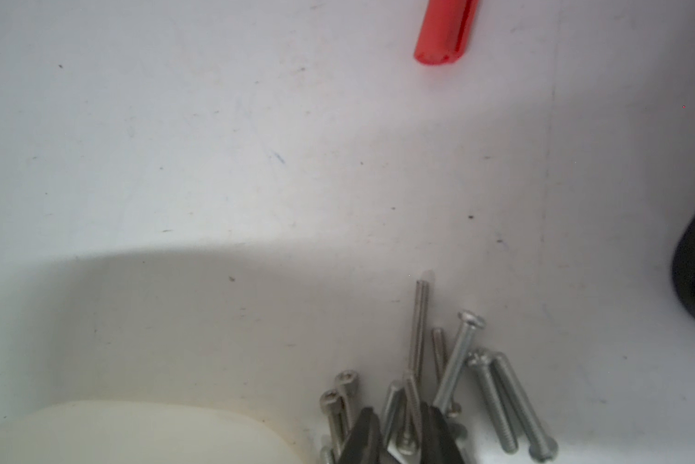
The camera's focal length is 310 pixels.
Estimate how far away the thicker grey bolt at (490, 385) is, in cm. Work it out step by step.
Physical size ≈ 3.5 cm
Opposite edges: (475, 349), (517, 449)
Size in the image = √((517 − 475)² + (449 − 349)²) = 108 px
Distance from the camera = focal length × physical size ÷ size in the image = 310 × 3.5 ÷ 108 = 10.0 cm
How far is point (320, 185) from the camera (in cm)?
11.3
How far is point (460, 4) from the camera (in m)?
0.094
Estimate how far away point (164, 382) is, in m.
0.130
